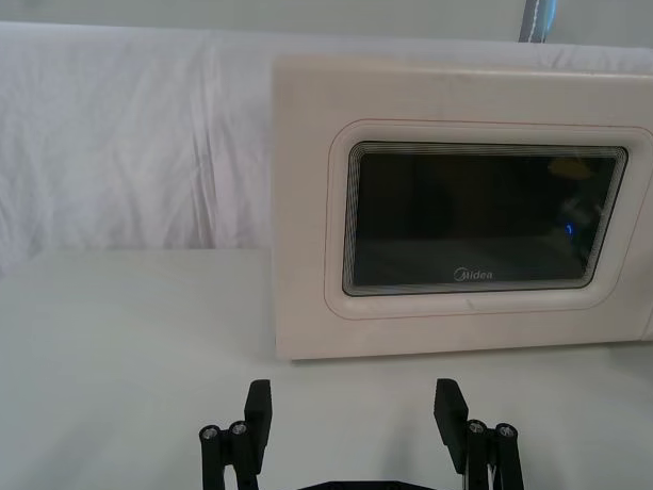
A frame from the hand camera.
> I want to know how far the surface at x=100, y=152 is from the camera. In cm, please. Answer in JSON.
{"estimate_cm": 63}
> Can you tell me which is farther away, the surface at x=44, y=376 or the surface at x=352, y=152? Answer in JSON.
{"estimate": "surface at x=44, y=376"}
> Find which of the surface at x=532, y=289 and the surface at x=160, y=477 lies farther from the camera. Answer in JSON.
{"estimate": "surface at x=532, y=289"}
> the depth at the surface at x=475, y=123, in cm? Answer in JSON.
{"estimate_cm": 30}
